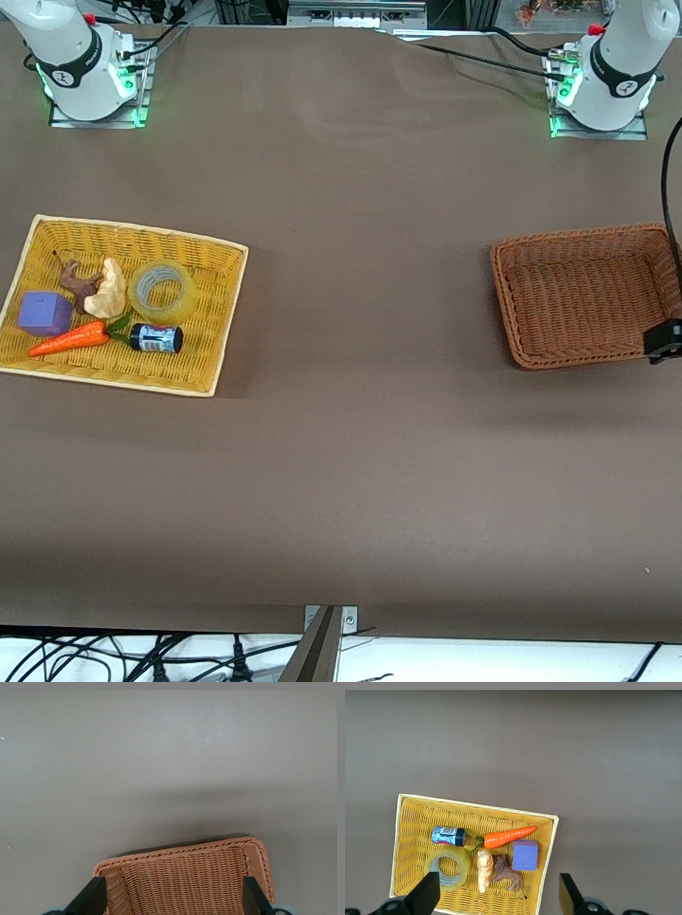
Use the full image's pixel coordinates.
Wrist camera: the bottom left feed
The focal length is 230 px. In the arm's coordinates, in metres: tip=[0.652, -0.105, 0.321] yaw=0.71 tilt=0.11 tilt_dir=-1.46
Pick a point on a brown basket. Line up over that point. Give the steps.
Brown basket: pixel (265, 869)
Going straight down, the gripper lands at: (194, 796)
Error right in the image ≈ 0.135 m
Error up in the image ≈ -0.132 m
Image right, in the arm's axes = (cos(yaw), sin(yaw)) = (cos(0.71), sin(0.71)) = (0.758, 0.652)
Image up, in the arm's axes = (-sin(yaw), cos(yaw)) = (-0.652, 0.758)
Move = error right * image right + error up * image up = 0.135 * (0.758, 0.652) + (-0.132) * (-0.652, 0.758) = (0.188, -0.012) m
New position = tip + move = (0.652, -0.105) + (0.188, -0.012) = (0.840, -0.117) m
Distance to move = sqrt(0.188^2 + (-0.012)^2) = 0.188 m
Lined up to begin with (within 0.02 m)? 0.188 >= 0.02, so no
